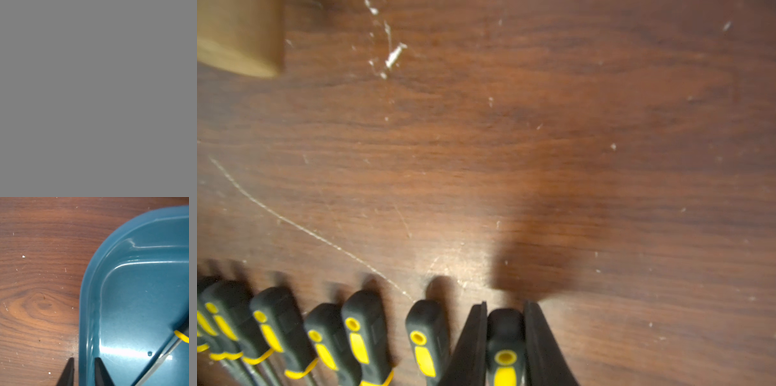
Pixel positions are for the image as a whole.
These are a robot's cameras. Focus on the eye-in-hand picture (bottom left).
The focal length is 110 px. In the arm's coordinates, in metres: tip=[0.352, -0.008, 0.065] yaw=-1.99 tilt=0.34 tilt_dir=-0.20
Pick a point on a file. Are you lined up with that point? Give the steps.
File: at (186, 331)
Going straight down, the gripper lands at: (85, 334)
Gap right in the picture ≈ 0.112 m
Gap up in the picture ≈ 0.014 m
Picture right, in the arm's axes = (cos(yaw), sin(yaw)) = (cos(-1.99), sin(-1.99)) = (-0.407, -0.913)
Picture up, in the arm's axes = (-sin(yaw), cos(yaw)) = (0.913, -0.407)
Move = gap right * picture right + gap up * picture up = 0.112 * (-0.407, -0.913) + 0.014 * (0.913, -0.407) = (-0.033, -0.108) m
New position = tip + move = (0.352, -0.008) + (-0.033, -0.108) = (0.319, -0.116) m
Distance to move = sqrt((-0.033)^2 + (-0.108)^2) = 0.113 m
Lined up (within 0.02 m)? 0.113 >= 0.02, so no
